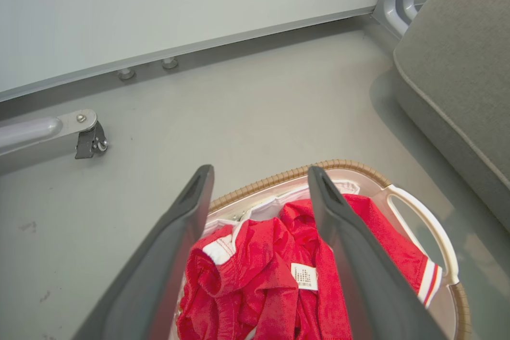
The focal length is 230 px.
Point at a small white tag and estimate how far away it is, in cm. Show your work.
Position in the image: (304, 272)
Edges: (302, 288), (305, 265)
Size in pixels = √((305 - 302)² + (288 - 265)²) = 23 px
Physical size ≈ 2.4 cm
Distance = focal length · physical size / size in pixels = 230 · 2.4 / 23 = 24.0 cm
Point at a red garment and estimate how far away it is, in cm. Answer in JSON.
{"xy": [244, 295], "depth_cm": 24.5}
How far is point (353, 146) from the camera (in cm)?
48.4
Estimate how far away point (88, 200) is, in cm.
40.8
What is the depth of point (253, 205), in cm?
28.9
